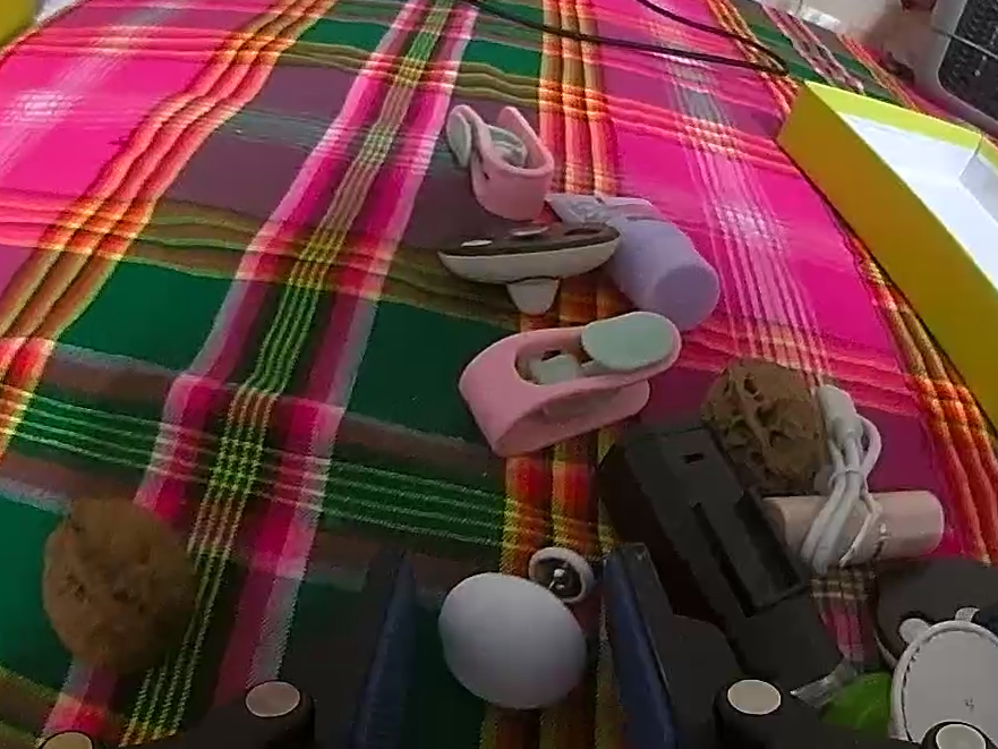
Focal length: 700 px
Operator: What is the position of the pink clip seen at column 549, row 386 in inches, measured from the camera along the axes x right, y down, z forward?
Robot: (0.3, 0.0, 5.6)
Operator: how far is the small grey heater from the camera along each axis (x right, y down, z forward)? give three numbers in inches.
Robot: (14.8, -10.3, 16.3)
